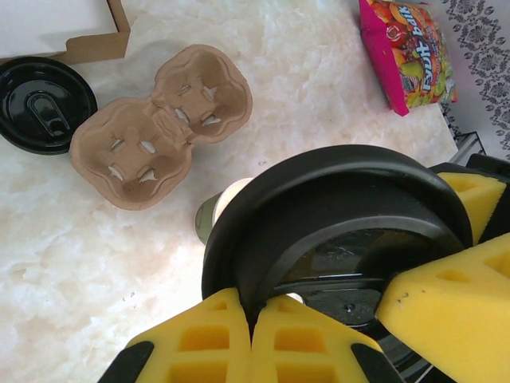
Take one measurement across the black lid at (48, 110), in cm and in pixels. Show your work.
Real span ~ 9.1 cm
Opposite edges: (48, 59), (48, 154)
Span in pixels = 154 - 59 = 95 px
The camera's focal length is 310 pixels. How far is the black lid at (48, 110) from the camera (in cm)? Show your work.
Depth = focal length * real span / span in pixels = 310 * 9.1 / 95 = 29.7 cm
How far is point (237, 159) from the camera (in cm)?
42.1
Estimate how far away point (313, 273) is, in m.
0.088
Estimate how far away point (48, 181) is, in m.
0.319
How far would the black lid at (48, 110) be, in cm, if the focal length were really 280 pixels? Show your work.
Depth = focal length * real span / span in pixels = 280 * 9.1 / 95 = 26.8 cm
